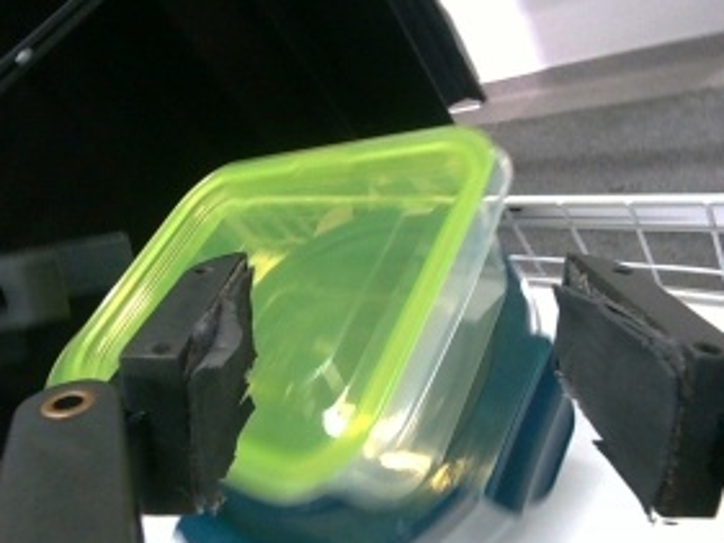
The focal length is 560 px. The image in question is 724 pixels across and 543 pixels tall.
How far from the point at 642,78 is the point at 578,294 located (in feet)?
5.65

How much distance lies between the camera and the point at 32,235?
1.08 meters

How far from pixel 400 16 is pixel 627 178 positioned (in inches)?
27.48

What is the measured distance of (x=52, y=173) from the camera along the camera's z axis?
3.554ft

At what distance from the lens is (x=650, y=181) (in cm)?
137.4

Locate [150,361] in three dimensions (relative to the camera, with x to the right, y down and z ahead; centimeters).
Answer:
(-2.6, 1.1, 7.0)

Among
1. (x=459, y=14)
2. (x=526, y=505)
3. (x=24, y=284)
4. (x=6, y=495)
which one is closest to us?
(x=6, y=495)

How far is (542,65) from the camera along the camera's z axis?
5.347 feet

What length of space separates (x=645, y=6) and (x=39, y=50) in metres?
1.34

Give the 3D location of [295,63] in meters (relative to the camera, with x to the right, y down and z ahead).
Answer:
(-0.171, -0.532, 1.416)

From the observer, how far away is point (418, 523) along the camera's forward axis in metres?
0.15

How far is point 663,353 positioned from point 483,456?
8.8cm

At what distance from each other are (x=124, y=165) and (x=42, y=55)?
258mm

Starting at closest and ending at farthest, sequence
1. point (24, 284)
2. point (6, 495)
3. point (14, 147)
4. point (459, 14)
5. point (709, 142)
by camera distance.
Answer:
point (6, 495)
point (24, 284)
point (14, 147)
point (709, 142)
point (459, 14)

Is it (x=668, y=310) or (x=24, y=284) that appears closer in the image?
(x=668, y=310)

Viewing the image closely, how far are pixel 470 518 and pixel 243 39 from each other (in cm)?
134.7

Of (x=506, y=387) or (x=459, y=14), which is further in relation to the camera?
(x=459, y=14)

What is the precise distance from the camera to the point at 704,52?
1.38 m

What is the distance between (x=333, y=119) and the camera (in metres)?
1.52

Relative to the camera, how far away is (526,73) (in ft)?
5.49

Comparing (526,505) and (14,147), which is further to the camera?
(14,147)

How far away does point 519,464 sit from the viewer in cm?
15.1

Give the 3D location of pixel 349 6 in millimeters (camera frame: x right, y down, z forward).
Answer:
(-30, -609, 1270)
